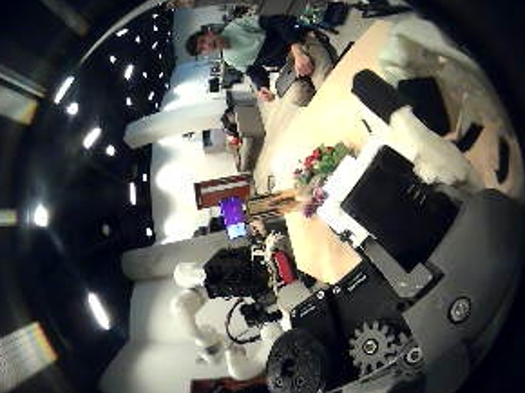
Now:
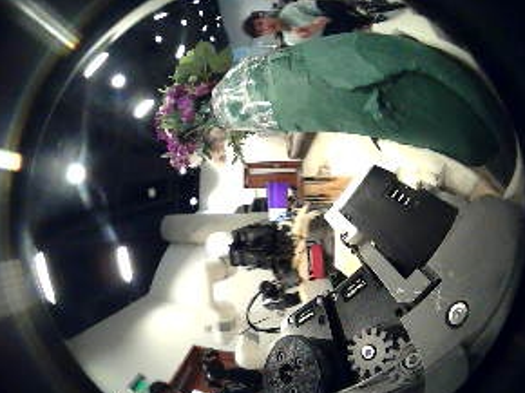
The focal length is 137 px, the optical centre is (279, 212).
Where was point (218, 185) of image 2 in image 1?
[171, 210]
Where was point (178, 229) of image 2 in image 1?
[139, 265]
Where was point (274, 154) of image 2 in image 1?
[222, 170]
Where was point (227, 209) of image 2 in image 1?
[184, 234]
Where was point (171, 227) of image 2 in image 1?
[131, 264]
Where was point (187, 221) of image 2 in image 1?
[147, 255]
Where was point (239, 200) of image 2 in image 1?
[196, 222]
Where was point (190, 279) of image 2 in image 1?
[166, 315]
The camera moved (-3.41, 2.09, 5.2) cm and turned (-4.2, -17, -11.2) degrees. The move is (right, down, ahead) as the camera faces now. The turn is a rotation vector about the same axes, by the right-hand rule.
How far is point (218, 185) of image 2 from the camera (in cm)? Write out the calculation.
Same point in image 1: (171, 210)
Lens distortion: too large to triangulate
Depth ≈ 420.5 cm
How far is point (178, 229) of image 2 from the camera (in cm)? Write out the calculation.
Same point in image 1: (139, 265)
Lens distortion: too large to triangulate
Depth ≈ 252.9 cm
